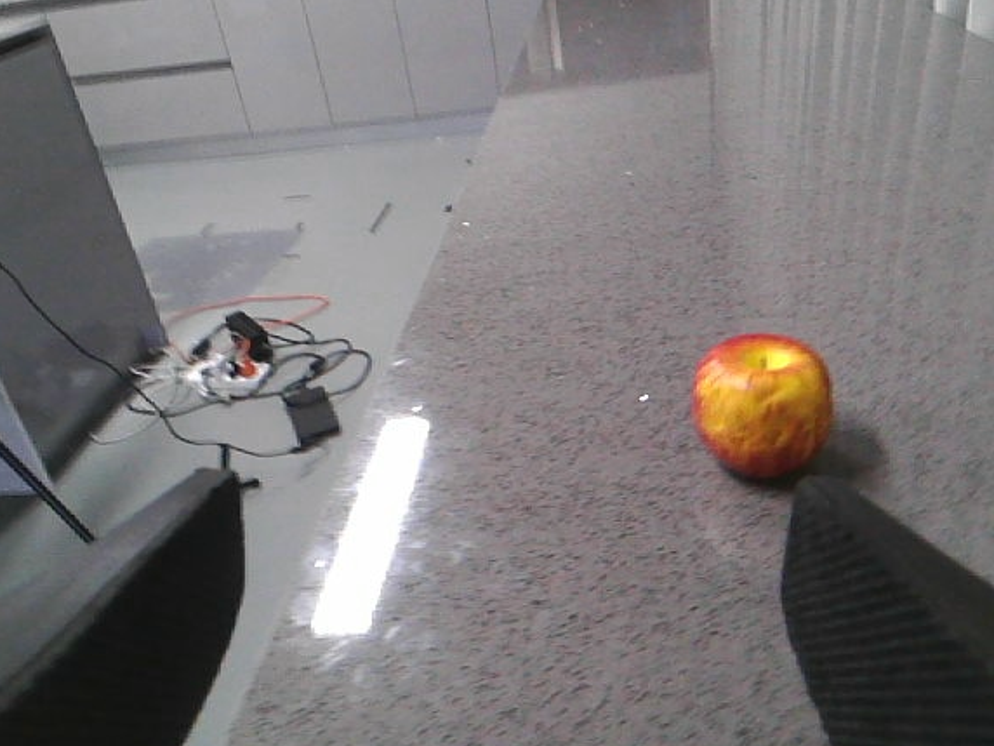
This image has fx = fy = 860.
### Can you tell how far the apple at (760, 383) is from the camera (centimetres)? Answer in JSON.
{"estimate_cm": 43.6}

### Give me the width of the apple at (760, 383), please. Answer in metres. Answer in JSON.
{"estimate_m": 0.070}

